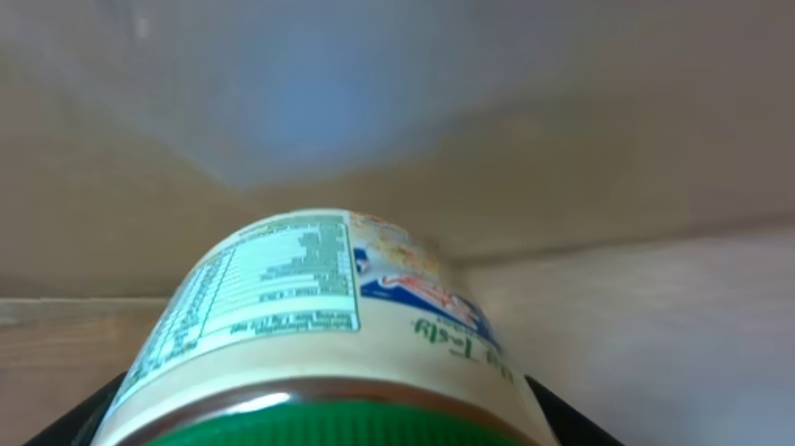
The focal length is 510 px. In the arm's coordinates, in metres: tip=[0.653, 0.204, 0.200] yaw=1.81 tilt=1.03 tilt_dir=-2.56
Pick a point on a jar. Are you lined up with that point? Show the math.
Jar: pixel (307, 303)
Spot straight below the gripper: (333, 400)
Offset right in the picture: about 0.010 m (measured in the arm's xy plane; from this camera angle, the point appears left of the landing spot)
Offset up in the picture: about 0.009 m
Picture right, in the arm's axes = (cos(yaw), sin(yaw)) = (cos(1.81), sin(1.81)) = (-0.237, 0.972)
Picture up, in the arm's axes = (-sin(yaw), cos(yaw)) = (-0.972, -0.237)
Move = offset right * picture right + offset up * picture up = 0.010 * (-0.237, 0.972) + 0.009 * (-0.972, -0.237) = (-0.011, 0.008) m
Goal = tip + move = (0.653, 0.204) + (-0.011, 0.008) = (0.642, 0.212) m
Distance to move = sqrt((-0.011)^2 + 0.008^2) = 0.014 m
Lined up (within 0.02 m)? 0.014 < 0.02, so yes
